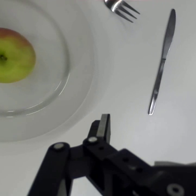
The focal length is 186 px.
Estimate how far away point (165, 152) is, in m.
0.439
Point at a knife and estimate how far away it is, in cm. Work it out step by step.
Location: (162, 62)
Edge pixels: (149, 114), (175, 10)
Size in the image = sqrt((175 - 149)^2 + (114 - 10)^2) = 107 px
Actual size ≈ 20.8 cm
Depth = focal length * actual size / size in the image = 186 * 20.8 / 107 = 36.2 cm
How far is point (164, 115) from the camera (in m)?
0.408
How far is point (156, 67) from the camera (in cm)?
36.9
